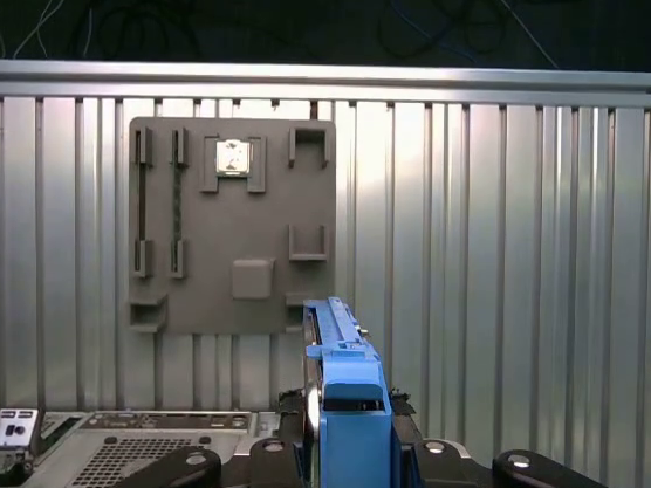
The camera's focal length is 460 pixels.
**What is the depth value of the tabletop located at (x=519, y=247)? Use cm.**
The tabletop located at (x=519, y=247) sits about 49.3 cm away.

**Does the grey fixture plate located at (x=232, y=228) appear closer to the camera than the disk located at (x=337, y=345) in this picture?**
No

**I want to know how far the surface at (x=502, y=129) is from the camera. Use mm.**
Somewhere near 490 mm.

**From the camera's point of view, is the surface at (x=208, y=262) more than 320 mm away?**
Yes

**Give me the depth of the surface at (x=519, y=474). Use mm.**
It's about 105 mm away.

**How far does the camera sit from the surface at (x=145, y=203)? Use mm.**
Roughly 452 mm from the viewpoint.

